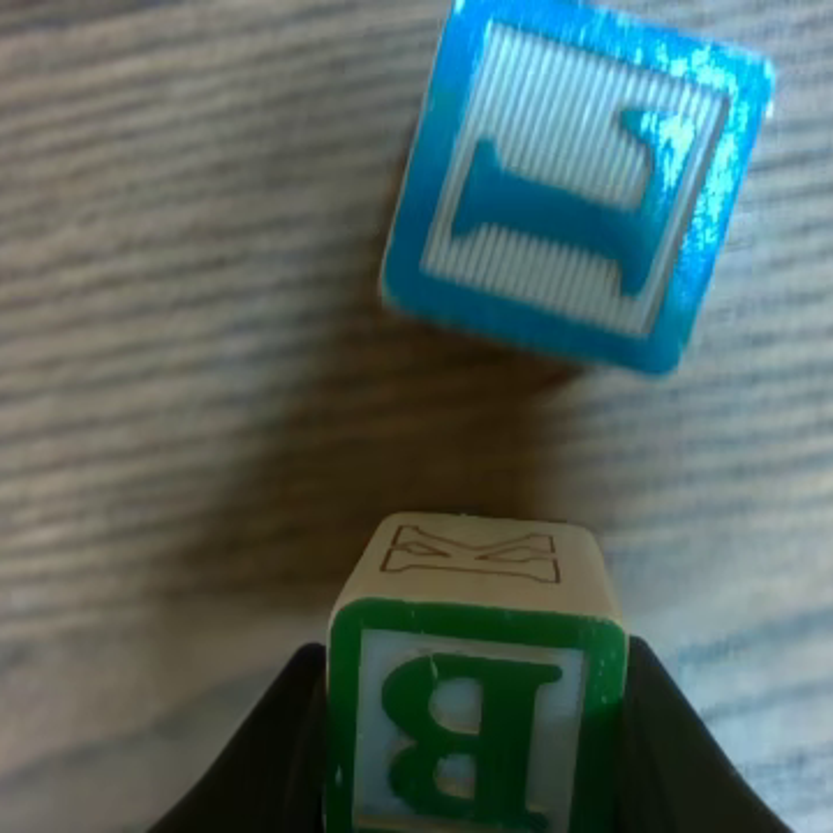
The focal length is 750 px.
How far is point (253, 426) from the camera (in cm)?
10.6
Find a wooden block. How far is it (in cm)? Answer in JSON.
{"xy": [480, 635], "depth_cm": 7.4}
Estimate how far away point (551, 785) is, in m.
0.076
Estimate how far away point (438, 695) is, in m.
0.075
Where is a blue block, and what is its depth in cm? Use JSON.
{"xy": [591, 116], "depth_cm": 6.6}
